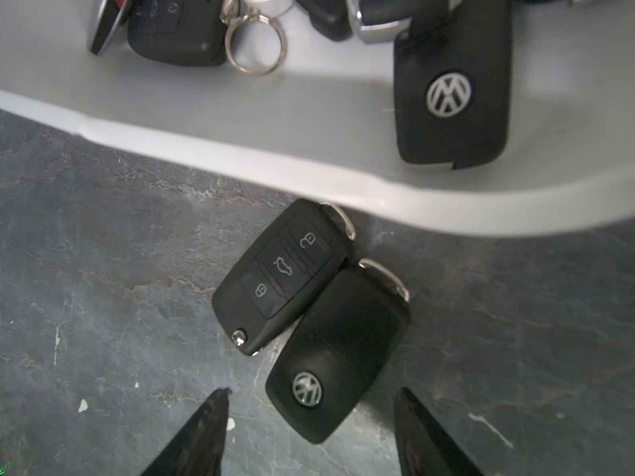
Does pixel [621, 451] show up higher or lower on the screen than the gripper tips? lower
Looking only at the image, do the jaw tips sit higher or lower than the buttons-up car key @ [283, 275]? lower
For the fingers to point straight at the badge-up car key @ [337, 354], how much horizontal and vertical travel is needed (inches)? right 0.3, then up 0.4
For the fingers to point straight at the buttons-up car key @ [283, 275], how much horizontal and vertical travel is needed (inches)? left 0.5, then up 1.2
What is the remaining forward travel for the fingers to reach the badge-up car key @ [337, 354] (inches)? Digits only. 0.3
